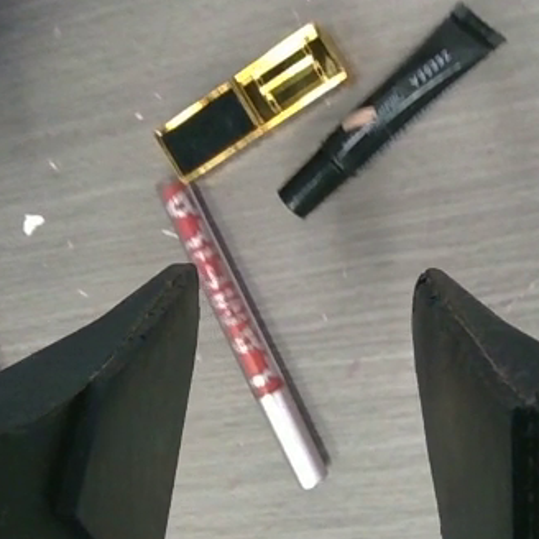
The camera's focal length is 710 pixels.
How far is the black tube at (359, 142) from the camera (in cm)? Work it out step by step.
True span: about 9.6 cm
Endpoints: (292, 210), (482, 21)
Span in pixels = sqrt((482 - 292)^2 + (210 - 21)^2) = 268 px
Depth = focal length * true span / span in pixels = 710 * 9.6 / 268 = 25.4 cm
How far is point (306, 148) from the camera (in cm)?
27.8
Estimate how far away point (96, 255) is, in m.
0.300
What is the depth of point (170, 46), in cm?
28.7
